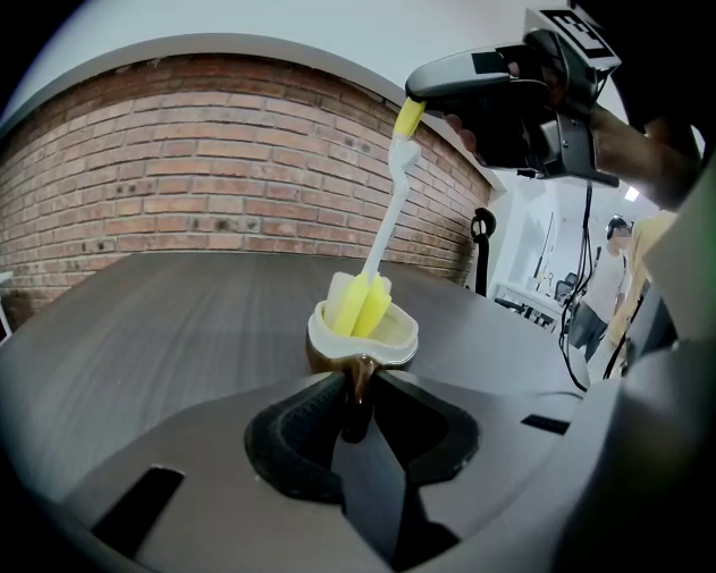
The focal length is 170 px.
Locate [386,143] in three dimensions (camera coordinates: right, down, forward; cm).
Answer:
(11.5, -58.6, 57.6)

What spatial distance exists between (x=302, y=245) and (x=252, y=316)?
42.5cm

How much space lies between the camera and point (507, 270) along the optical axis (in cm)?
112.9

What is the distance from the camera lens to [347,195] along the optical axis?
60.2 centimetres

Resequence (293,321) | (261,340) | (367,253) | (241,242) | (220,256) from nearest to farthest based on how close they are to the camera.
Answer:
(261,340) → (293,321) → (220,256) → (241,242) → (367,253)

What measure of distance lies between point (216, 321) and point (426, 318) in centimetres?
35.0

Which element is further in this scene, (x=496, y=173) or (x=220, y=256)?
(x=496, y=173)

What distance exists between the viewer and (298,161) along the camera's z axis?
18.80 inches

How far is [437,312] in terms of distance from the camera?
1.167 ft

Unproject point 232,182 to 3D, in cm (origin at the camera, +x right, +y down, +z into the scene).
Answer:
(-38.7, -32.3, 40.9)

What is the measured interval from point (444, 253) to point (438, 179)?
0.438m

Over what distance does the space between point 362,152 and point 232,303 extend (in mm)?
661

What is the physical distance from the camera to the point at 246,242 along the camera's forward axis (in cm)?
50.1

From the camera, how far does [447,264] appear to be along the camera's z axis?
105.1 cm

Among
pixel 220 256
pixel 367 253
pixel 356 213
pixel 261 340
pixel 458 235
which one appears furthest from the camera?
pixel 458 235

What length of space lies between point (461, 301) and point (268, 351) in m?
0.503

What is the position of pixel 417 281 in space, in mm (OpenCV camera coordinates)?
(201, -16, 565)

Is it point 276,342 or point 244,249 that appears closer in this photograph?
point 276,342

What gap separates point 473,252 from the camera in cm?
116.4

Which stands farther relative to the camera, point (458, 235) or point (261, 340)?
point (458, 235)

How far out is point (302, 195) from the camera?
53.0cm

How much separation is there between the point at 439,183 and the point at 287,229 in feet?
2.593

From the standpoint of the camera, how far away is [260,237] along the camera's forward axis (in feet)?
1.698
